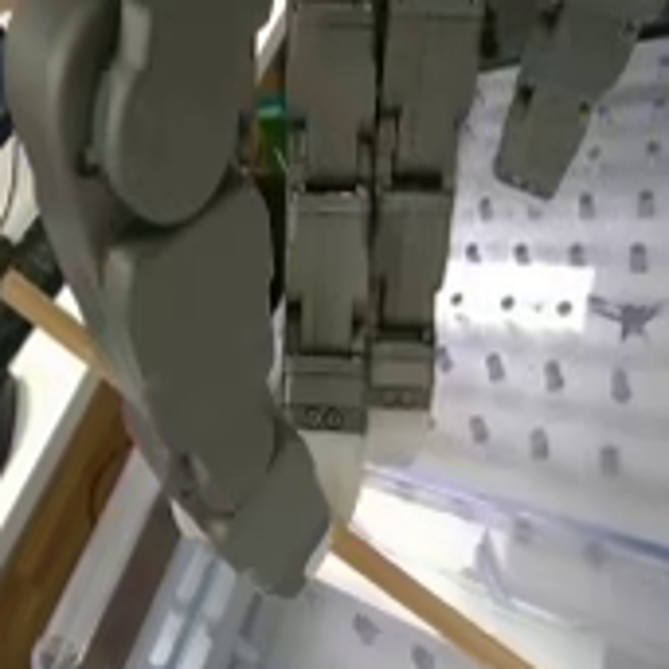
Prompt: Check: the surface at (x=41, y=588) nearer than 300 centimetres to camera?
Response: Yes.

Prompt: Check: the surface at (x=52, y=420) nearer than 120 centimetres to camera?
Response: Yes.

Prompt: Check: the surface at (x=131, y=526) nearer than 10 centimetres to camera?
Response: No.

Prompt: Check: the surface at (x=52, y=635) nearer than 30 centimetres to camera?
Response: Yes.

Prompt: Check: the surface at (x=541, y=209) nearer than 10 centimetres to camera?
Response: No.

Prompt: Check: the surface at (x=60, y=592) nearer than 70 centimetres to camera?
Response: No.

